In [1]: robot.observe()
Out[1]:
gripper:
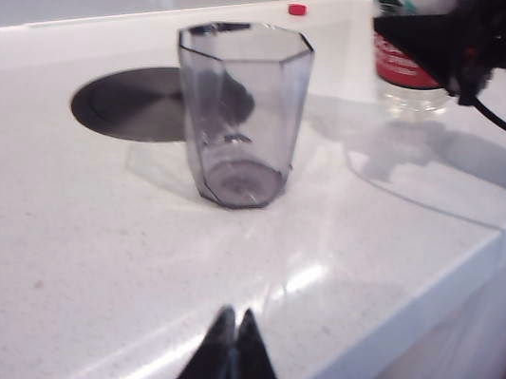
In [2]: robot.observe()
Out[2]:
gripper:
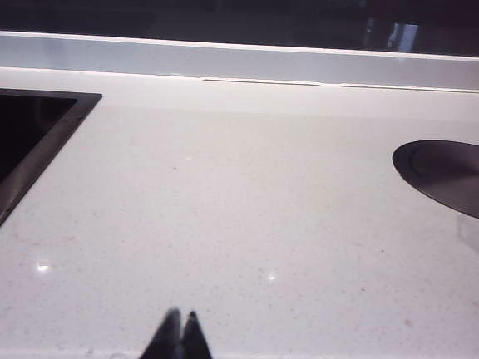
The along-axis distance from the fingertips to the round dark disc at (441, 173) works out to 10.5 inches.
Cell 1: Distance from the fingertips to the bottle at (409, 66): 11.6 inches.
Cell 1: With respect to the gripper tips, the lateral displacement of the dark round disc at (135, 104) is 5.0 inches to the left.
